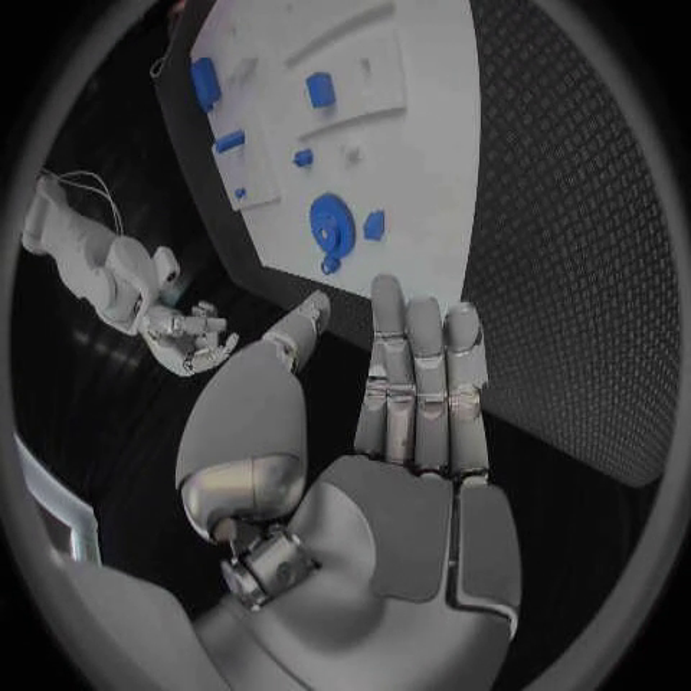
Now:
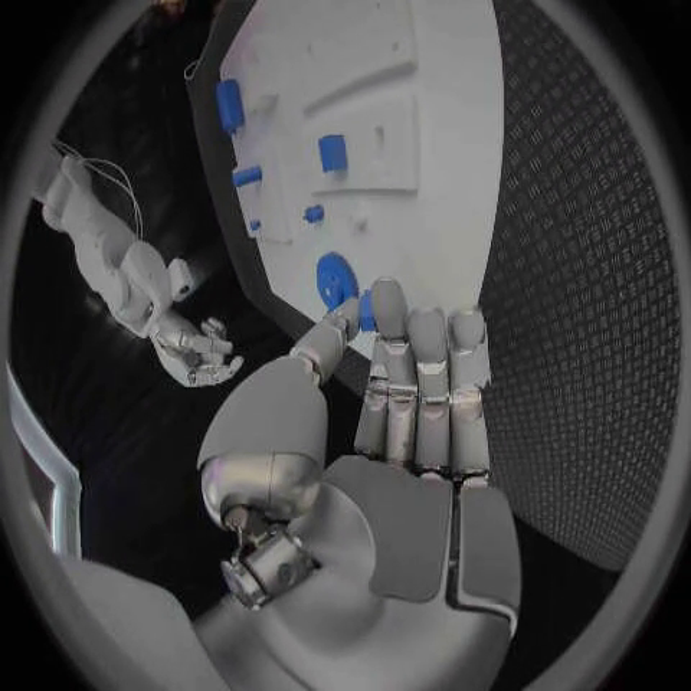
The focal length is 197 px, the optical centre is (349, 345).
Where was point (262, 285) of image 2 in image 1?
[250, 259]
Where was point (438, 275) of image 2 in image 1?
[434, 186]
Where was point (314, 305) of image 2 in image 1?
[308, 258]
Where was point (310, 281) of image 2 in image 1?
[303, 232]
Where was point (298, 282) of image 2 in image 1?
[290, 239]
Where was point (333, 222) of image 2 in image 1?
[324, 161]
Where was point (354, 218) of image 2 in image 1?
[346, 150]
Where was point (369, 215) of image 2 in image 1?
[360, 143]
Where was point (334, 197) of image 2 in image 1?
[323, 136]
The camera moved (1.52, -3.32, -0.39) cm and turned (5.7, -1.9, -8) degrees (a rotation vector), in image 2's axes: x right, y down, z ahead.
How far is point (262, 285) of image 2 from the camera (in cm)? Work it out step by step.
Match in image 1: (250, 259)
Lens distortion: too large to triangulate
Estimated depth ≈ 47.4 cm
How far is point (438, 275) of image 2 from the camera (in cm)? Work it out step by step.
Match in image 1: (434, 186)
Lens distortion: too large to triangulate
Estimated depth ≈ 13.5 cm
